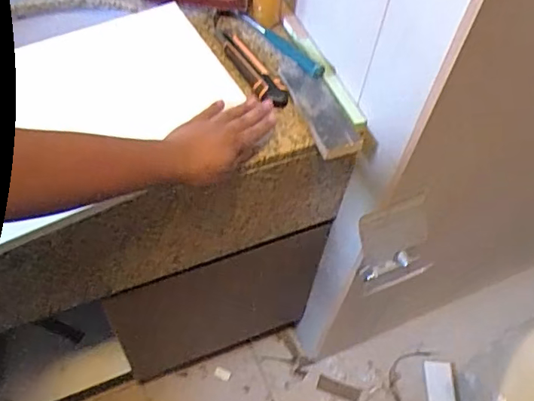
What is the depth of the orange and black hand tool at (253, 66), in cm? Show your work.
Edges: (220, 33), (287, 106)
Physical span across the view ~ 16.0 cm
Apparent span = sqrt((287 - 220)**2 + (106 - 33)**2) = 99 px
Focal length ~ 520 px
Distance = focal length * physical span / apparent span = 520 * 16.0 / 99 = 84.0 cm
